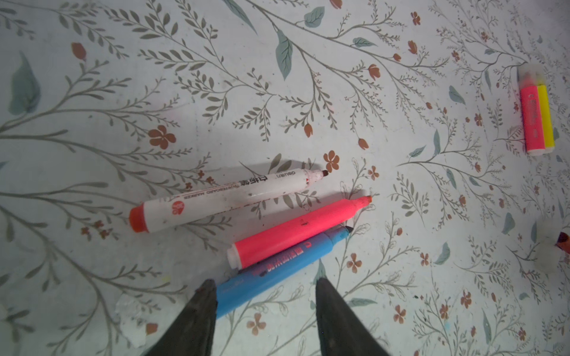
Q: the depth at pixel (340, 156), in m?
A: Pixel (340, 156) sits about 0.171 m away.
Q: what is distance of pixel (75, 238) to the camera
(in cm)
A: About 10.6 cm from the camera.
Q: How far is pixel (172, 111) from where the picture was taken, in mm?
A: That's 131 mm.
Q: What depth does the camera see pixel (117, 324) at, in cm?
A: I'd say 10.7 cm.
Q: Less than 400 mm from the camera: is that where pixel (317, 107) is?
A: Yes.
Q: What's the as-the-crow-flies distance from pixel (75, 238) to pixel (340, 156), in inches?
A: Looks like 7.2 in.
